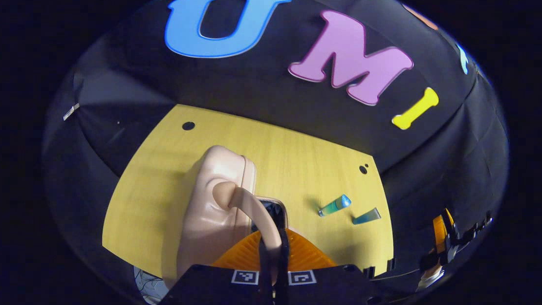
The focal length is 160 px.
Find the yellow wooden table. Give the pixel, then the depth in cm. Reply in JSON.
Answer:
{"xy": [295, 152], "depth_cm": 66.1}

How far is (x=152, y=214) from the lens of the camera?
330 mm

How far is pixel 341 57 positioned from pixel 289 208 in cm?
56.5

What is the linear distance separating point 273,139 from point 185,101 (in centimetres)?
44.1

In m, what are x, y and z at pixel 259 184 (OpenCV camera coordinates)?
(-0.040, 0.123, 0.518)

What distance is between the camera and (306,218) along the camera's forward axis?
1.562 ft

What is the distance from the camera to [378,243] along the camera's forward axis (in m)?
0.448

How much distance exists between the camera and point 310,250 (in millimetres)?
89

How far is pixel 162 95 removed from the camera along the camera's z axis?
0.531 meters

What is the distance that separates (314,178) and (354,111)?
0.339 metres

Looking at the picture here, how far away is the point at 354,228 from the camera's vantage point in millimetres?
484

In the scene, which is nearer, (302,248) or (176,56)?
(302,248)

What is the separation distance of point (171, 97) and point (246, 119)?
0.377m

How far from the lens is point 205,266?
0.061m

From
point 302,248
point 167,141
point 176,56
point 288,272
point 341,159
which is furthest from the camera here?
point 341,159

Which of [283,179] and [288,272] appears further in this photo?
[283,179]

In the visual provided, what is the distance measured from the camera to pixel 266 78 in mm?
456

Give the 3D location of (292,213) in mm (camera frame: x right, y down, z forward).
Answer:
(69, 227, 475)
